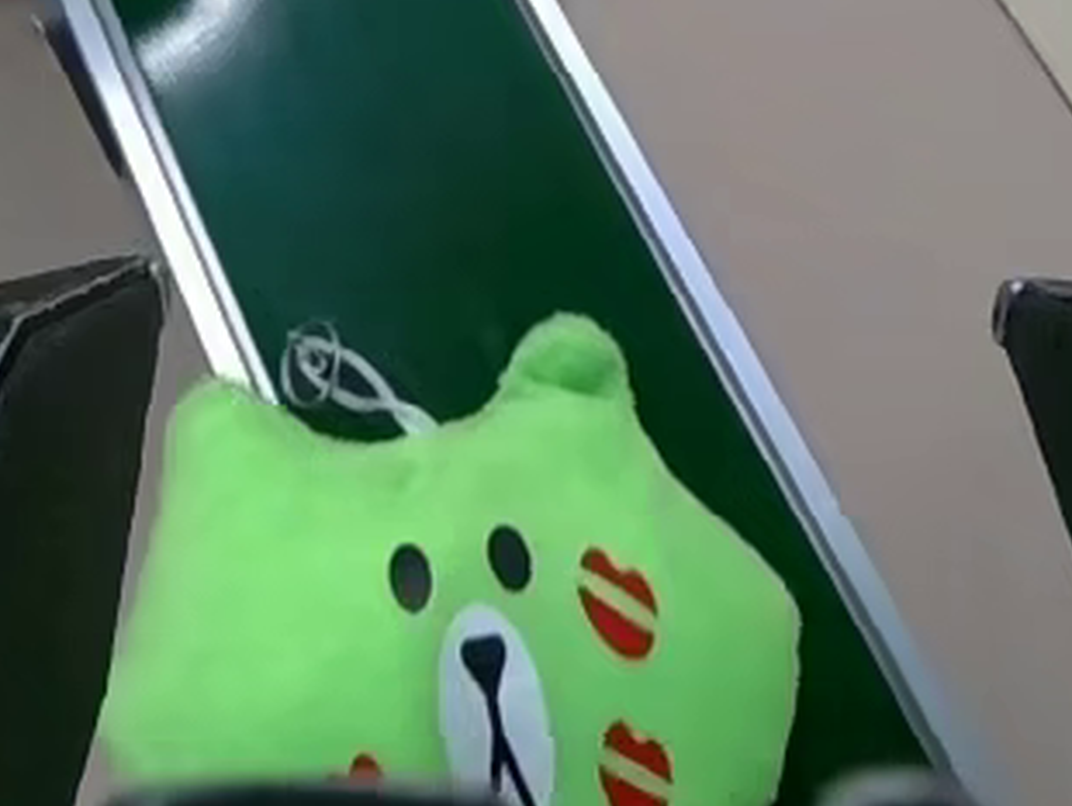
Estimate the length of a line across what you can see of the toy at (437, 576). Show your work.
Actual size ≈ 9.9 cm
Edges: (161, 510), (794, 662)
Size in the image = √((794 - 161)² + (662 - 510)²) = 651 px
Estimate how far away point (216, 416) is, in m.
0.207
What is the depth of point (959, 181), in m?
0.354
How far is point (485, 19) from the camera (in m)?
0.302
